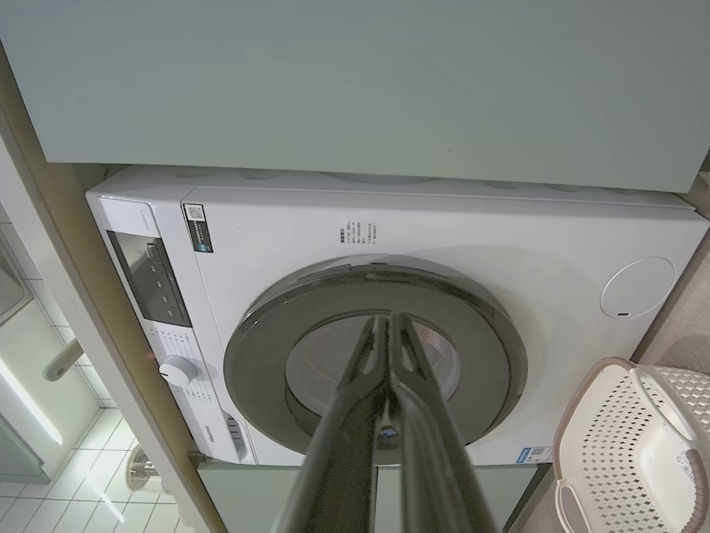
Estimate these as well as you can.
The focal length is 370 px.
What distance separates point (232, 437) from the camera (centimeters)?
75.4 centimetres
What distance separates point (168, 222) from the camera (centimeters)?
48.9 centimetres
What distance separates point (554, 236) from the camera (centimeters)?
45.3 centimetres
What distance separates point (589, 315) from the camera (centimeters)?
52.8 centimetres
